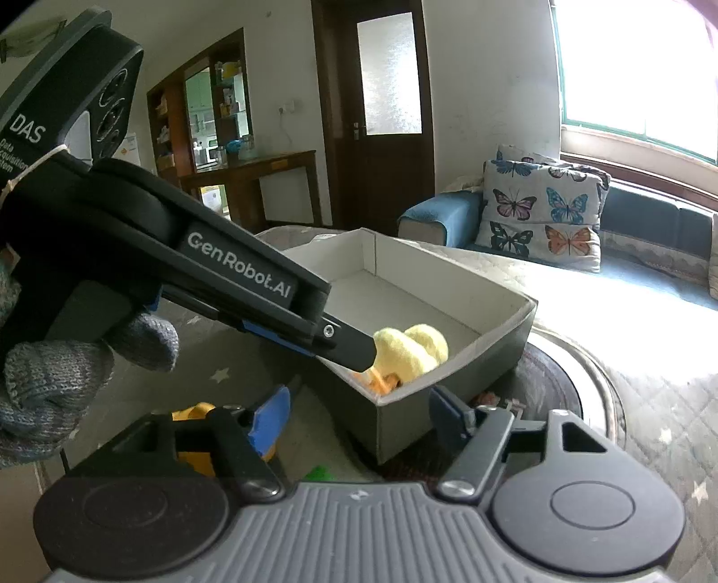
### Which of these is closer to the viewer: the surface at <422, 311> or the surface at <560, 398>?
the surface at <560, 398>

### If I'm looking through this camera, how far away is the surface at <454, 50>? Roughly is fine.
about 1.5 m

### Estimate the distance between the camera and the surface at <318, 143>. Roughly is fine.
about 2.3 m

